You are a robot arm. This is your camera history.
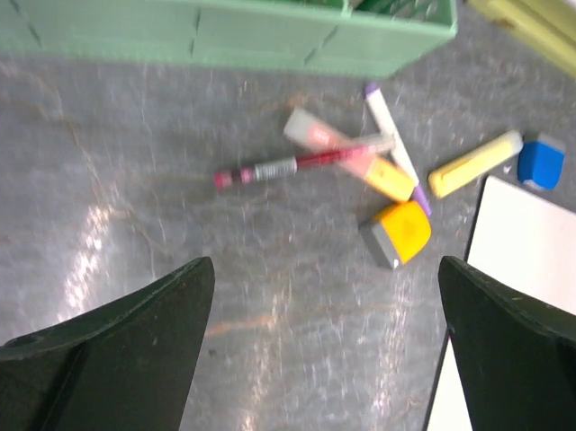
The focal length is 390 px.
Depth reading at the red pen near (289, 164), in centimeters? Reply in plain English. The red pen near (289, 164) sits about 28.3 centimetres away.
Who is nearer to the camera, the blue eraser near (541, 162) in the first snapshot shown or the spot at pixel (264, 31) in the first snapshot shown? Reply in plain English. That's the spot at pixel (264, 31) in the first snapshot shown.
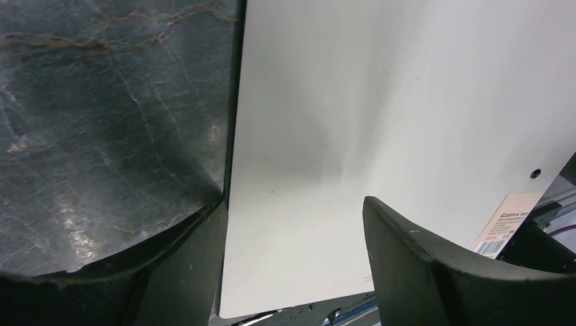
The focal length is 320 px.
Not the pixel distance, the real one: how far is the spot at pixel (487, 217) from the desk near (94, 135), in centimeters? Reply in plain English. My estimate is 25.4 centimetres.
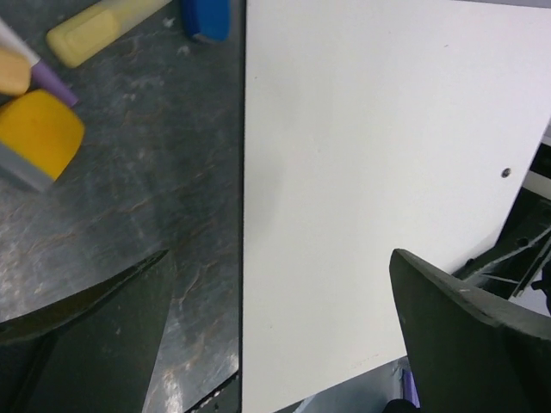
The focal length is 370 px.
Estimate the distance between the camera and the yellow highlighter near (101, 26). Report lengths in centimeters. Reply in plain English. Somewhere near 25.0 centimetres.
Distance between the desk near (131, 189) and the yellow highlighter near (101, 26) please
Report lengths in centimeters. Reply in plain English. ~11.6 centimetres
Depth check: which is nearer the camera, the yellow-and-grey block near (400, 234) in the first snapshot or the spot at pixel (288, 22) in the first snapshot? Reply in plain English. The spot at pixel (288, 22) in the first snapshot, it seems.
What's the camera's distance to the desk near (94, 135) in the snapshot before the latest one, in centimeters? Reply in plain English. Maybe 10.8 centimetres.
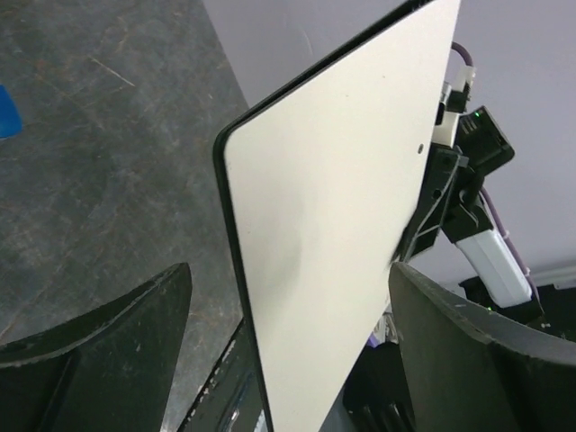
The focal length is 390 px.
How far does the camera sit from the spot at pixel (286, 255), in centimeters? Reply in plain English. Maybe 16.4 centimetres.
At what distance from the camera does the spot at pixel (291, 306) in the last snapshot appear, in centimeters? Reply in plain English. It's 18.6 centimetres away.
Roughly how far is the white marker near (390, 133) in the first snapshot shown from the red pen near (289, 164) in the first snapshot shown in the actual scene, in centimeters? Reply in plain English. Around 9.6 centimetres, point to point.
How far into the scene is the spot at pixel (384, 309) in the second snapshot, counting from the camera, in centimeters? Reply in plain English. Close to 11.2 centimetres.
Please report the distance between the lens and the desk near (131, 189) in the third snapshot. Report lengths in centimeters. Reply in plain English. Close to 29.4 centimetres.
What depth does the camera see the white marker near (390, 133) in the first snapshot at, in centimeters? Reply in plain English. The white marker near (390, 133) in the first snapshot sits about 31.8 centimetres away.
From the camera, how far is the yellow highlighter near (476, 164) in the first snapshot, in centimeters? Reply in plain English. I'd estimate 34.2 centimetres.
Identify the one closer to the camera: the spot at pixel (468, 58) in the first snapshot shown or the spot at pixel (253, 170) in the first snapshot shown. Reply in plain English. The closer one is the spot at pixel (253, 170) in the first snapshot shown.
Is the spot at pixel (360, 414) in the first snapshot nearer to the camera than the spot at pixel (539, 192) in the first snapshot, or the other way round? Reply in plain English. The spot at pixel (360, 414) in the first snapshot is closer.
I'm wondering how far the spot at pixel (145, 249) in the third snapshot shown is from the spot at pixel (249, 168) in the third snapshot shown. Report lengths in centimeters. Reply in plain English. About 16.3 centimetres apart.
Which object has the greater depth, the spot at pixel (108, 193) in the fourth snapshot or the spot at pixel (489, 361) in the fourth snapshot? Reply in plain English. The spot at pixel (108, 193) in the fourth snapshot sits farther back.
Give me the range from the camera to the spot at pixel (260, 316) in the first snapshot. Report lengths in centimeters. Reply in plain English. It's about 29.5 centimetres away.
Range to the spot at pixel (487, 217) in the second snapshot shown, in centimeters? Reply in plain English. It's about 23.1 centimetres away.
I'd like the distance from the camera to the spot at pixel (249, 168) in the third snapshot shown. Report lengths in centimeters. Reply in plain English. Somewhere near 18.7 centimetres.
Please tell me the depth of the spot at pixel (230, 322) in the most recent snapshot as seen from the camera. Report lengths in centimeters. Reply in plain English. Somewhere near 57.2 centimetres.
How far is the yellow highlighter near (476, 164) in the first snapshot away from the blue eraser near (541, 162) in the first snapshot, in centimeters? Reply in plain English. Straight line: 8.3 centimetres.
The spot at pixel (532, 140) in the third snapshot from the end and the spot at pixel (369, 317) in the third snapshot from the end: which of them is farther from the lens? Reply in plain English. The spot at pixel (369, 317) in the third snapshot from the end.
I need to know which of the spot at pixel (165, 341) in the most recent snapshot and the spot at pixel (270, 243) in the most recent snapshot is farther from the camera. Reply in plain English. The spot at pixel (270, 243) in the most recent snapshot is farther.
